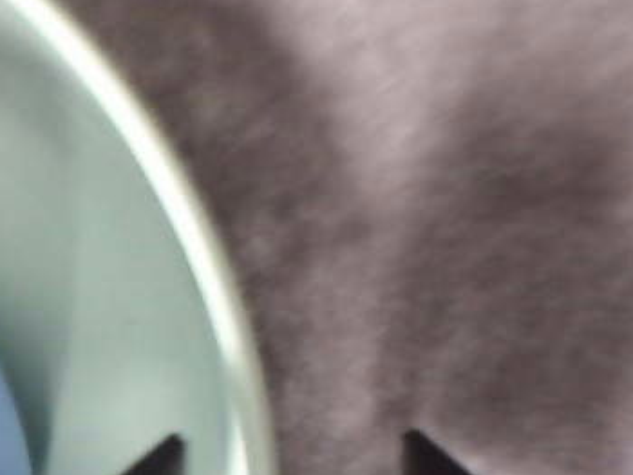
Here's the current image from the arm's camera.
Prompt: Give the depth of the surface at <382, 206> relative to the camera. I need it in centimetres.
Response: 12.4 cm

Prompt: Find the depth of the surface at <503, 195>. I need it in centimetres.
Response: 11.7 cm

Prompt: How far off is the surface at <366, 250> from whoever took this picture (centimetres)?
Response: 12.6 cm

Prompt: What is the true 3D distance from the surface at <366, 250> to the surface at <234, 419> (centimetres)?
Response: 3.5 cm

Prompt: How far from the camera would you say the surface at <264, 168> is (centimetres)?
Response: 13.1 cm

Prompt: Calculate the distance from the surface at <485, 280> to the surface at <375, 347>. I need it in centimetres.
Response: 2.1 cm

